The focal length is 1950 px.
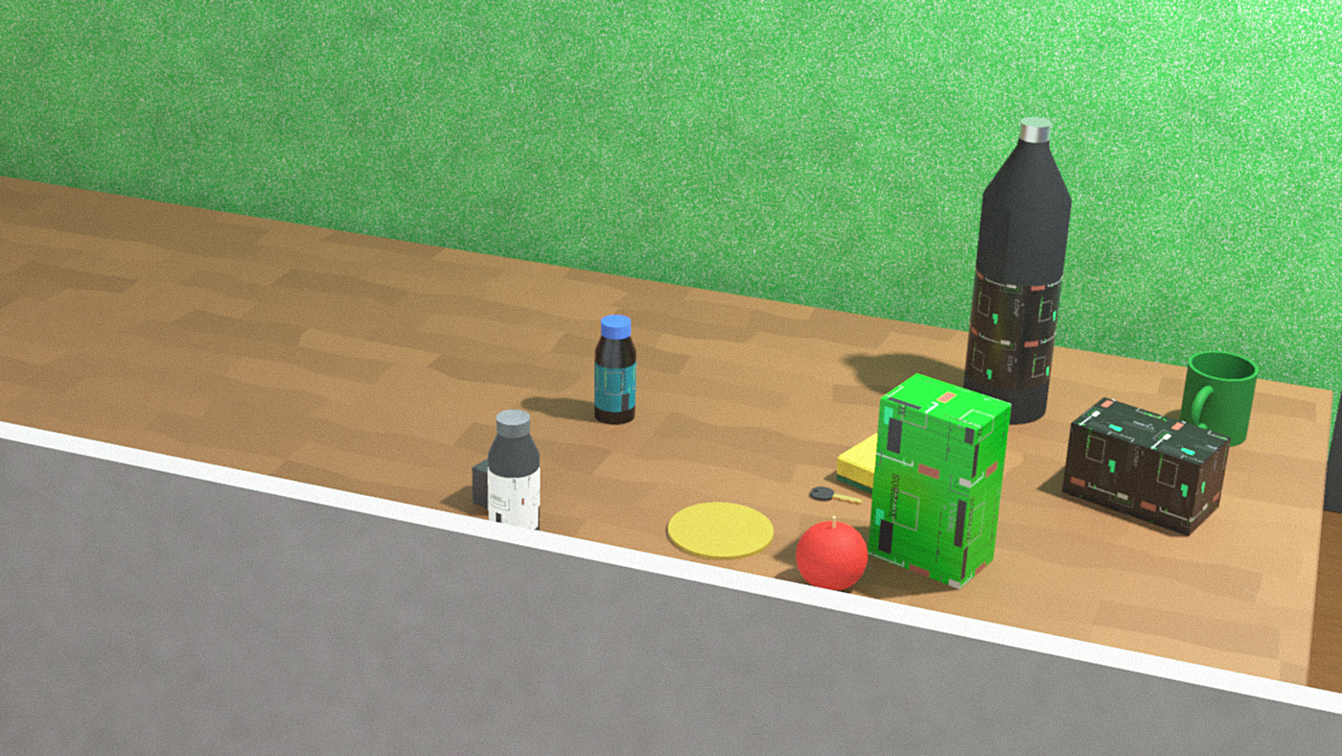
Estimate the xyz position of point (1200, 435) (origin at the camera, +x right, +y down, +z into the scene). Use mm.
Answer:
(497, 54, 1830)

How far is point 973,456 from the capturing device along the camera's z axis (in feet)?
5.444

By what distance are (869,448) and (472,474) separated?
387 millimetres

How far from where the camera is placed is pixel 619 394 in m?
1.967

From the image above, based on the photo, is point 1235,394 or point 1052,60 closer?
point 1235,394

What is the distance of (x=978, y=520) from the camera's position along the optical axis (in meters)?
1.708

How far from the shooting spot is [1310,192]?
2.061 m

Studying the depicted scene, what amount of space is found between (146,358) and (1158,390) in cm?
108.5

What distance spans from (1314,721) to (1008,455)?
811 millimetres

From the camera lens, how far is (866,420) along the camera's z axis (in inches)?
78.93

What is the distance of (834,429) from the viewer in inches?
78.18

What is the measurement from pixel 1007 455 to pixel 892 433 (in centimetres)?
28.3

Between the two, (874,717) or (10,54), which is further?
(10,54)

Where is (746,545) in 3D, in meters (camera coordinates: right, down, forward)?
(0.068, 0.152, 1.770)

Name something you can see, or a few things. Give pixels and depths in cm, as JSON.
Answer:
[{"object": "key", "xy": [830, 495], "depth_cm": 185.7}]

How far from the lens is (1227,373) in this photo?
200.4 cm

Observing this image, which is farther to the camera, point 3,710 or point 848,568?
point 848,568

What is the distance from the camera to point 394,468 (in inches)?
74.37
